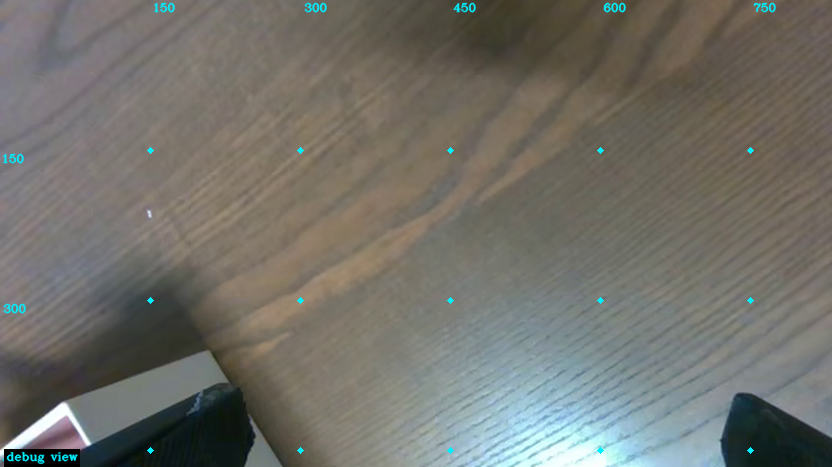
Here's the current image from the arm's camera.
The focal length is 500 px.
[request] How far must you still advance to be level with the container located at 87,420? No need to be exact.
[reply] 0.10 m.
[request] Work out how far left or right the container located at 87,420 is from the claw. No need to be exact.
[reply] 0.18 m left.
